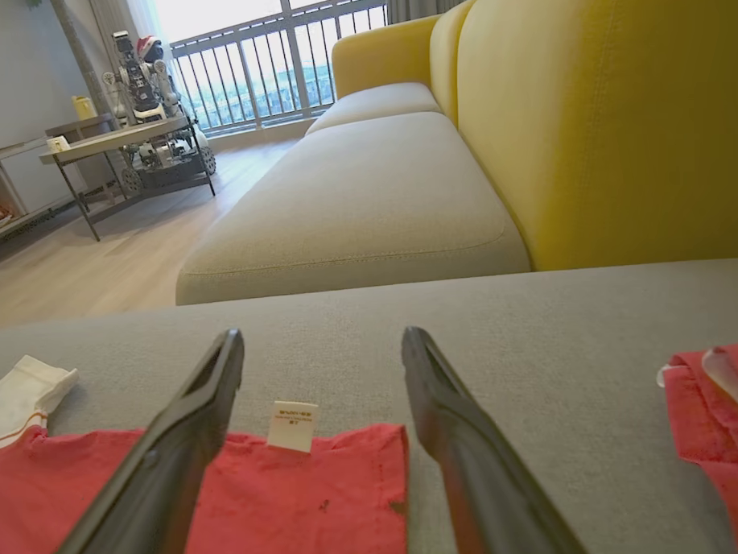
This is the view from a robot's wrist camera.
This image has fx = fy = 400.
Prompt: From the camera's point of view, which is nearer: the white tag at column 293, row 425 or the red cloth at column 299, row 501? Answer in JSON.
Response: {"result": "red cloth"}

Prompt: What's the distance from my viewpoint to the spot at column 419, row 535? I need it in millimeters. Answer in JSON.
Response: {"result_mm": 193}

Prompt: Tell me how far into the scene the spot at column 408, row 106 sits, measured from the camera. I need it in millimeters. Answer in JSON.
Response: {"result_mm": 1528}

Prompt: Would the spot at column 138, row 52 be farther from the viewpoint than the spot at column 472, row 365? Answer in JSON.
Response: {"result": true}

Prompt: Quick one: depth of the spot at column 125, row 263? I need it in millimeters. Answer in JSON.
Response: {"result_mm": 1560}

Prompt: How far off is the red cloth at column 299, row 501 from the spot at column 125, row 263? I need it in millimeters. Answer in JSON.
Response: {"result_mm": 1679}

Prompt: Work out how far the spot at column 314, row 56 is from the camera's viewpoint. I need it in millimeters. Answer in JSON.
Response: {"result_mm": 3209}

